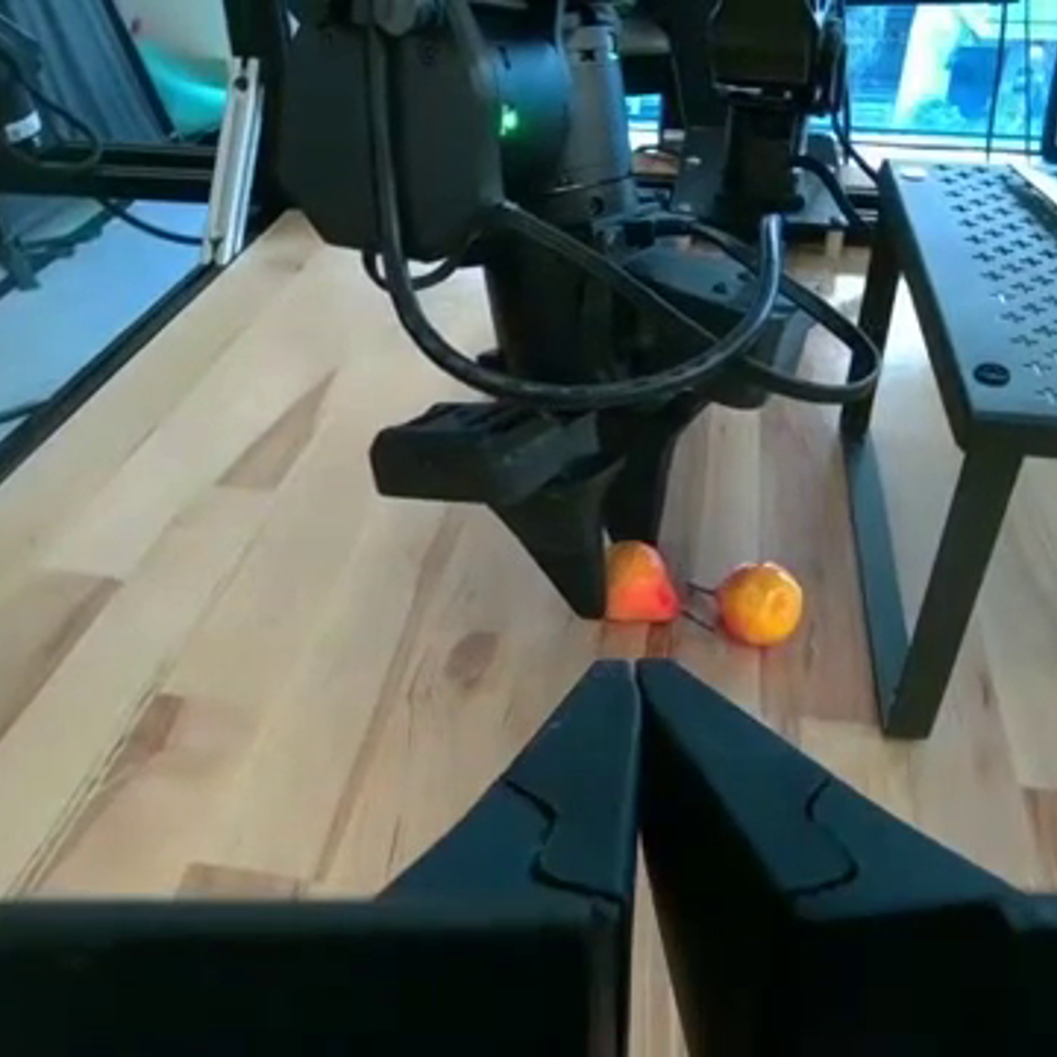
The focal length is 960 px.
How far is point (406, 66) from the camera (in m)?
0.226
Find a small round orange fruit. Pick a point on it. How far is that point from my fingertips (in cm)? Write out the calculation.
Where the fingertips would meet: pixel (649, 692), depth ≈ 10.9 cm
Small round orange fruit: pixel (761, 597), depth ≈ 36.0 cm
Forward = object depth − fingertip depth = 36.0 − 10.9 = 25.1 cm
Right of the fingertips ≈ 6.7 cm
Down from the fingertips ≈ 0.7 cm
Straight-line distance = √(forward² + right² + down²) = √(25.1² + 6.7² + 0.7²) = 26.0 cm
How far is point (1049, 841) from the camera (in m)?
0.303
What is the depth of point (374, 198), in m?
0.237
